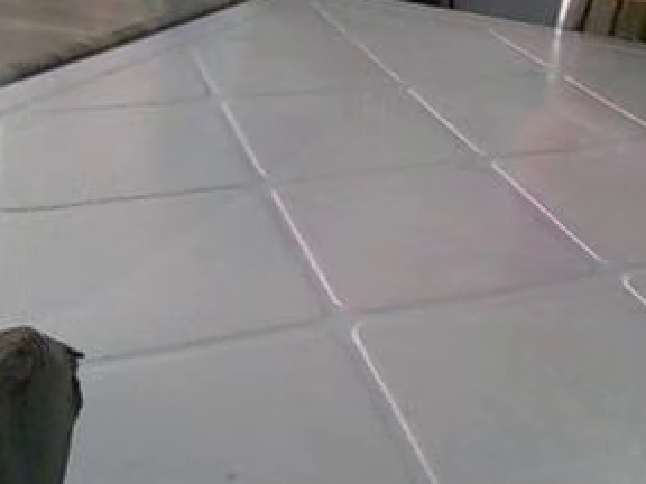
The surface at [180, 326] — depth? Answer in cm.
27.1 cm
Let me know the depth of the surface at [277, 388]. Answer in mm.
245 mm
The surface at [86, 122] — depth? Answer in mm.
422 mm
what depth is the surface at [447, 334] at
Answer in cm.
27.7 cm
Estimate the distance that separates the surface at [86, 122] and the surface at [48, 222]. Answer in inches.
4.2 in
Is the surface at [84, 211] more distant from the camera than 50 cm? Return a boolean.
false
